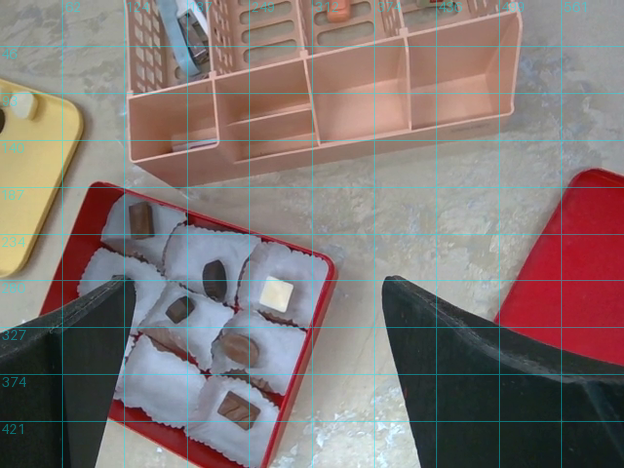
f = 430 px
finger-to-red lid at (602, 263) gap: 14 in
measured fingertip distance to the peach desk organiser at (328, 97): 12 in
